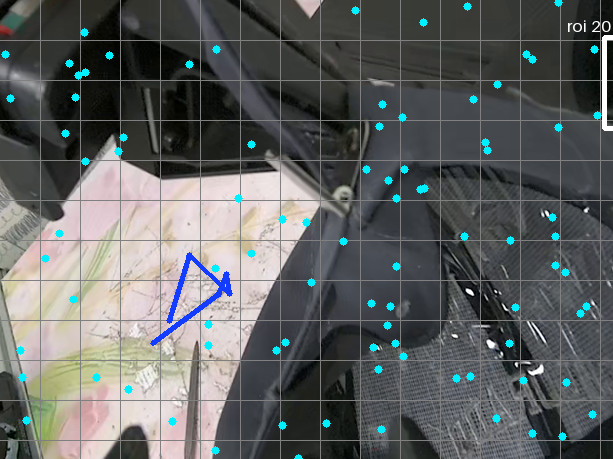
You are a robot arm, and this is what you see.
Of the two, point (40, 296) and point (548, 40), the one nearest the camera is point (548, 40).
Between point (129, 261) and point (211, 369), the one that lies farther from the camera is point (129, 261).
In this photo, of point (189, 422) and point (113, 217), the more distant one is point (113, 217).
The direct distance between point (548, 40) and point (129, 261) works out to 18 inches.
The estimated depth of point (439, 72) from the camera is 16 inches.
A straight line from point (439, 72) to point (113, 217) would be 17 inches long.
